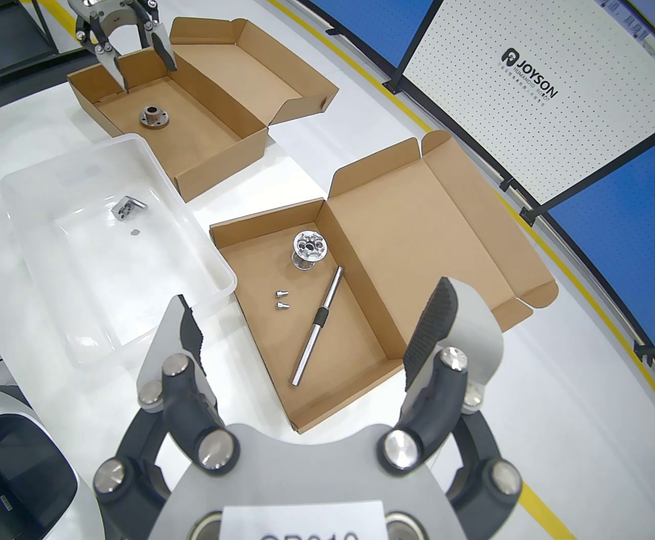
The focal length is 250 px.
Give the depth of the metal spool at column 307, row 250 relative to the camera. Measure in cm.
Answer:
roughly 41.3 cm
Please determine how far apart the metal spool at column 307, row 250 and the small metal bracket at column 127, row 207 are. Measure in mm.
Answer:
roughly 308 mm
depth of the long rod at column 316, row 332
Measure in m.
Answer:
roughly 0.403 m
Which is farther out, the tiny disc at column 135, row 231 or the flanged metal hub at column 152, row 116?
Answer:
the flanged metal hub
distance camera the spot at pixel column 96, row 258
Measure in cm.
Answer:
roughly 34.9 cm
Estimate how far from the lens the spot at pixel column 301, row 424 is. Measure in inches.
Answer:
roughly 12.6 in
